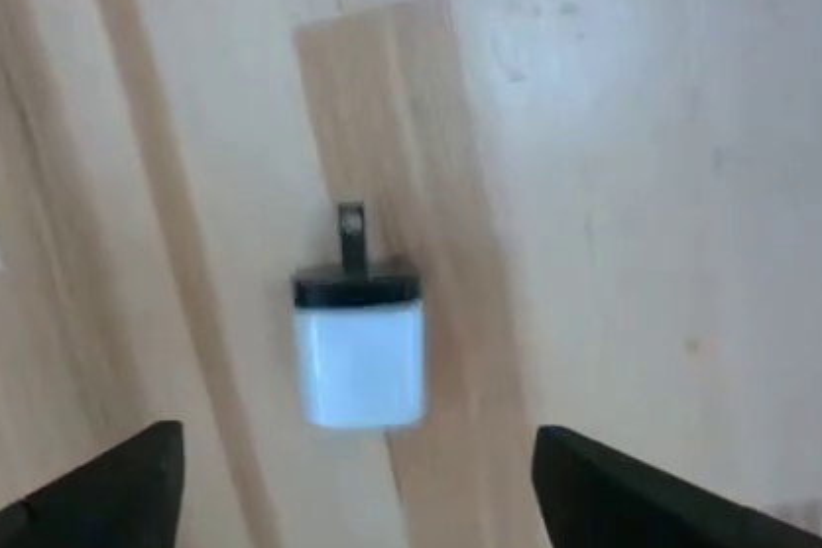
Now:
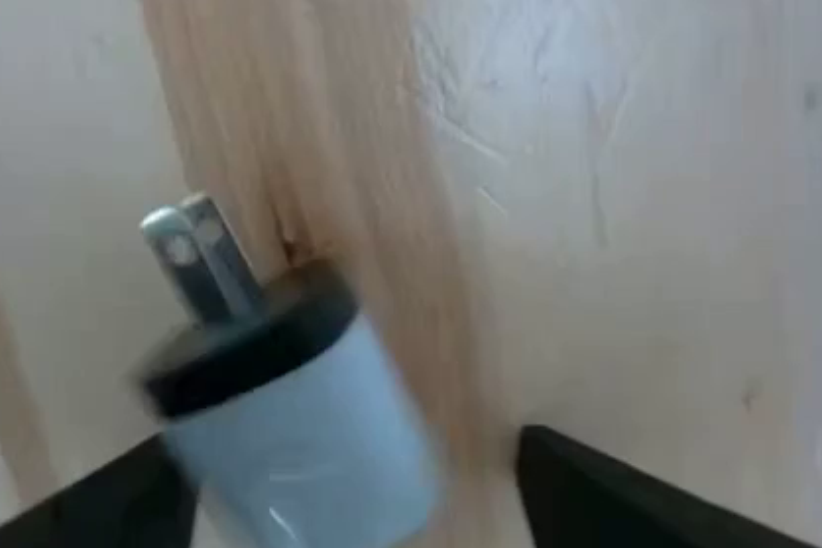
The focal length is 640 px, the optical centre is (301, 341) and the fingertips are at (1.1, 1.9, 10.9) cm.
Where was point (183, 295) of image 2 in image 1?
[341, 248]
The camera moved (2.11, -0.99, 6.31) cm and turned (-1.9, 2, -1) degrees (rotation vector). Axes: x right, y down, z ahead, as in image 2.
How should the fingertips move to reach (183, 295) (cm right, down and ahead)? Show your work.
Same point in image 1: (341, 248)
Lens distortion: small
Without the rotation = (341, 248) rotated by (1.9, -2, 1) degrees = (321, 227)
Shift in x = 321 - 183 = 138 px
Pixels from centre = 321 - 301 = 20 px
Depth = (focal length × move right - pixels from centre × move ahead) / shift = (640 × 2.11 - 20 × 6.31) / 138 = (1350.4 - 126.2) / 138 = 1224.2 / 138 = 8.9 cm
Right of the camera = (x - centre x) × depth / focal length = (183 - 301) × 8.9 / 640 = -1.6 cm
Down from the camera = (y - centre y) × depth / focal length = (295 - 341) × 8.9 / 640 = -0.6 cm
Offset = (right, down, depth) - fingertips = (-1.6, -0.6, 8.9) - (1.1, 1.9, 10.9) = (-2.7, -2.5, -2.0) cm
Is that point where the fingertips would close? no
